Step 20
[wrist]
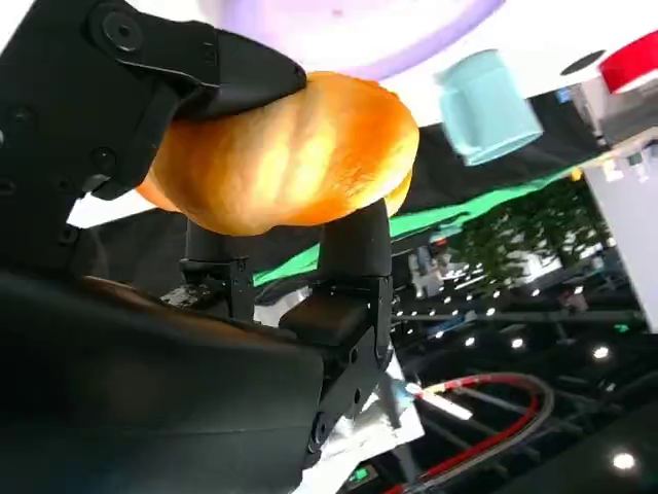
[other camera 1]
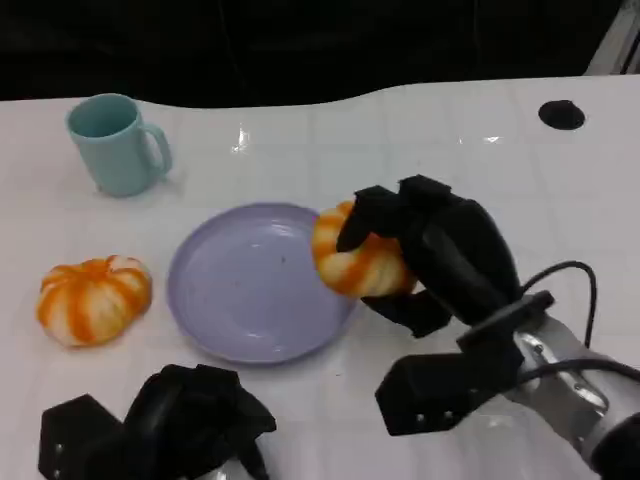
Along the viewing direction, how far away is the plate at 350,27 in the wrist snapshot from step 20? approx. 26.8 cm
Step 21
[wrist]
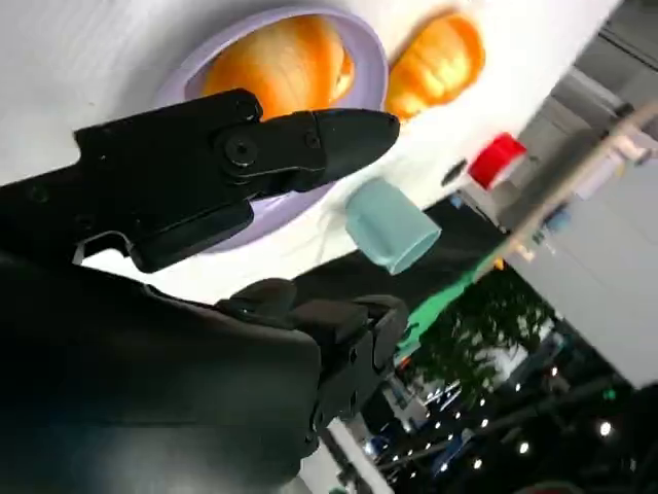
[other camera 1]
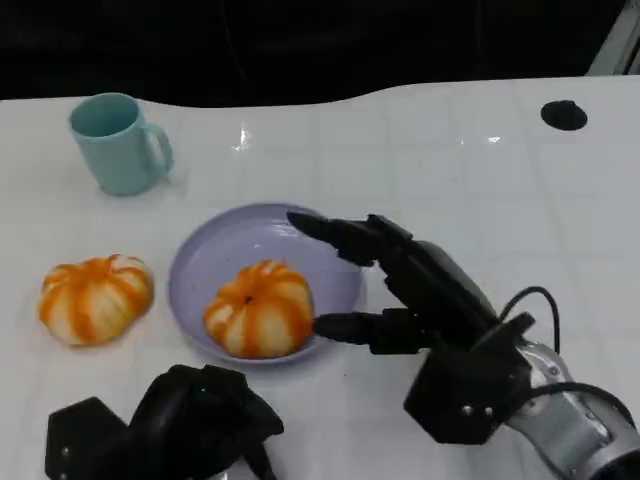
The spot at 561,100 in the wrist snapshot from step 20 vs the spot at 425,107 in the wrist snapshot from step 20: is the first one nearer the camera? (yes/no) no
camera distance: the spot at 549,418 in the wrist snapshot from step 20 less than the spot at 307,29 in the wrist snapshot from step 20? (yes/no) no
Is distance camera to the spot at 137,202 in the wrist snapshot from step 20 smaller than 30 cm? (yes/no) no
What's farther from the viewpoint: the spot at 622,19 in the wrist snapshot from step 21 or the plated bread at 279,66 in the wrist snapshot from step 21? the spot at 622,19 in the wrist snapshot from step 21
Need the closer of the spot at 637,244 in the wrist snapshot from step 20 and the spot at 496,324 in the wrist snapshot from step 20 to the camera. the spot at 637,244 in the wrist snapshot from step 20
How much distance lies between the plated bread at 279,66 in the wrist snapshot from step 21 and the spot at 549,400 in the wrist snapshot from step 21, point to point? approx. 511.5 cm
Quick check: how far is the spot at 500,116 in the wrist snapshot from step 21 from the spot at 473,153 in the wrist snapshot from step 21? approx. 7.2 cm
